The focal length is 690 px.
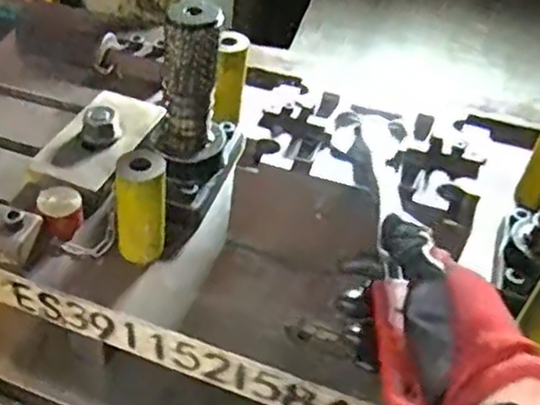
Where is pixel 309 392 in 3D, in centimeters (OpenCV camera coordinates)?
(2.6, 14.3, 52.9)

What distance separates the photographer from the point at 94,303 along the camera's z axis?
1.802ft

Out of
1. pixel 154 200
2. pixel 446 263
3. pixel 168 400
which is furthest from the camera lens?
pixel 168 400

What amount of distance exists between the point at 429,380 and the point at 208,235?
0.935ft

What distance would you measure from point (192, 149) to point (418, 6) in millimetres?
857

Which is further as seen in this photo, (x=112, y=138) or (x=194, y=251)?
(x=112, y=138)

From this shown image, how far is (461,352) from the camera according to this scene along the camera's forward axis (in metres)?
0.374

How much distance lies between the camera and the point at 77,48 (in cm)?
102.9

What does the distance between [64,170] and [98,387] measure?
0.211 m

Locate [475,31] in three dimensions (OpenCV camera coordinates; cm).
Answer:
(35.0, -30.4, 134.2)

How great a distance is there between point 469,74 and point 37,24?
2.476ft

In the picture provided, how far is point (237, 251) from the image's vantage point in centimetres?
61.6

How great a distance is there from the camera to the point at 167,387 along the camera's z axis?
0.631 metres

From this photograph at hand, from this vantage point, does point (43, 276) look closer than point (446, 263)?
No

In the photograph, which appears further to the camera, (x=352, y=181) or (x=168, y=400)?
(x=168, y=400)

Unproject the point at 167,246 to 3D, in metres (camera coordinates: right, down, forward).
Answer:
(-0.092, 0.039, 0.601)

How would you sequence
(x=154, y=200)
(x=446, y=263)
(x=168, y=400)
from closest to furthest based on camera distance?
1. (x=446, y=263)
2. (x=154, y=200)
3. (x=168, y=400)

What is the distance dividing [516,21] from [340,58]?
30.3 centimetres

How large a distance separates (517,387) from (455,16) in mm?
1097

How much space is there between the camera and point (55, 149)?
0.646 meters

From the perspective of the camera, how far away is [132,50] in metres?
0.787

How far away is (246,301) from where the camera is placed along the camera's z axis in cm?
57.3

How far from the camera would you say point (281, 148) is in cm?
56.6
